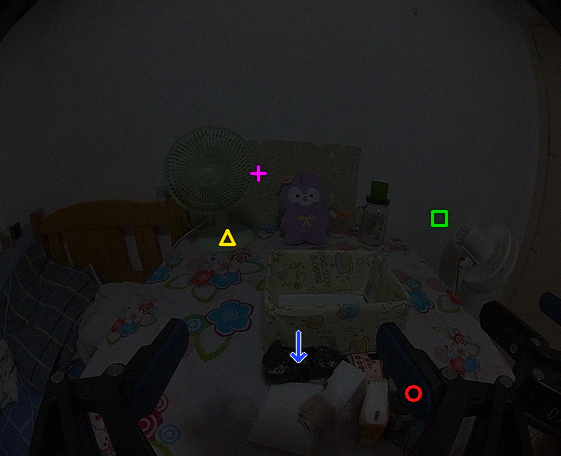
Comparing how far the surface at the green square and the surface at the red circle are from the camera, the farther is the surface at the green square.
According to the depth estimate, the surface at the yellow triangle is 25.4 inches from the camera.
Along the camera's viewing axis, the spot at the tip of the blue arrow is 10.0 inches out.
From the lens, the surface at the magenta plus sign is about 28.8 inches away.
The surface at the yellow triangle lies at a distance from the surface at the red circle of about 24.4 inches.
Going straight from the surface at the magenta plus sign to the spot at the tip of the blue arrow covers 23.2 inches.
